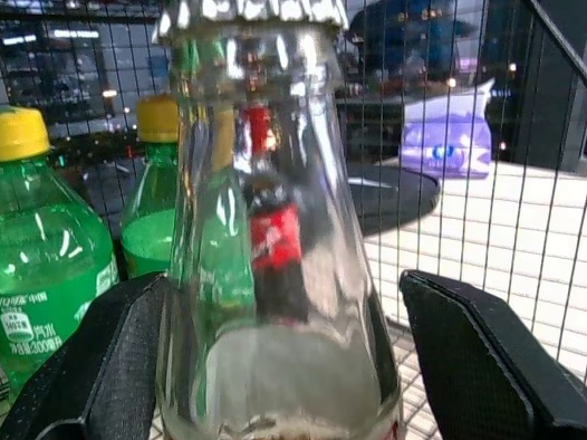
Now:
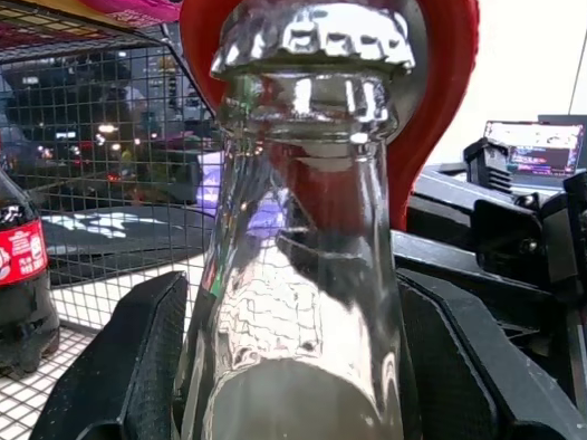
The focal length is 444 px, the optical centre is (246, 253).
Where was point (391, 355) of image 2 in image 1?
moved
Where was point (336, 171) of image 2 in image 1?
moved
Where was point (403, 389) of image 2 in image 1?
on the gripper
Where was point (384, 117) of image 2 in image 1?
moved
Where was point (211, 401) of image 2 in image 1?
moved
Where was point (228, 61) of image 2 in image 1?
moved
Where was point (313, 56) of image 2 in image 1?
moved
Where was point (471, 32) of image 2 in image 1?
out of view
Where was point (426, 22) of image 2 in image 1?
out of view
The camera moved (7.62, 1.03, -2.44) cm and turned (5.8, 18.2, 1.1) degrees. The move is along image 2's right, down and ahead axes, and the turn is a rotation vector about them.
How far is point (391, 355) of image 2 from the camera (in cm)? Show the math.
Same point in image 1: it moved, so can't triangulate
Depth ≈ 7.4 cm
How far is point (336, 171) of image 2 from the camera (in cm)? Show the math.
Same point in image 1: it moved, so can't triangulate
Depth ≈ 7.5 cm
